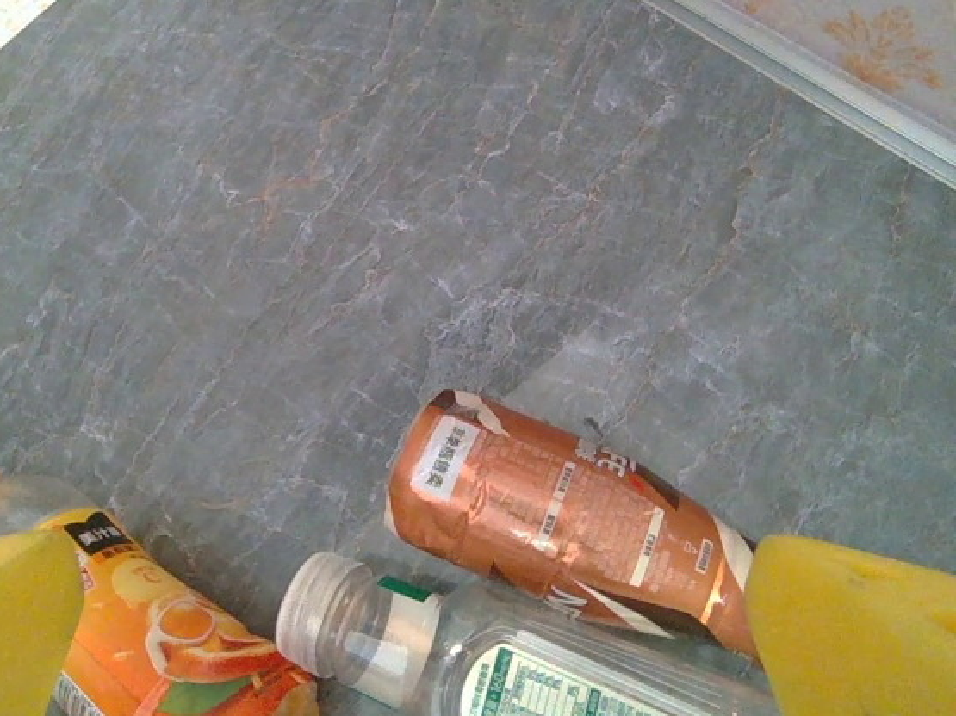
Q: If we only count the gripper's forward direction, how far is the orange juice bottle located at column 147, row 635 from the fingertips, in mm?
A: 94 mm
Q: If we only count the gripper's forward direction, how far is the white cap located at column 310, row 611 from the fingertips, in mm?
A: 95 mm
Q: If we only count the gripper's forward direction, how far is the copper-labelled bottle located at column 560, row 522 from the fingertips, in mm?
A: 91 mm
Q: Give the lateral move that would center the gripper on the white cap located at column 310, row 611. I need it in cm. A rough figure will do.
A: Left: 4 cm
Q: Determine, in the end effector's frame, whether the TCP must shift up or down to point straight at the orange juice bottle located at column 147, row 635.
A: Down
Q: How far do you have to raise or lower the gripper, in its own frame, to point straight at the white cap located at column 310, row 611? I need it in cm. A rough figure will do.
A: Down: 12 cm
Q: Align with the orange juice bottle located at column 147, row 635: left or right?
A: Left
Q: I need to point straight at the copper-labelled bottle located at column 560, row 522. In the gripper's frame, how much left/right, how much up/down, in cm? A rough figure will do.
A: Right: 5 cm; down: 8 cm
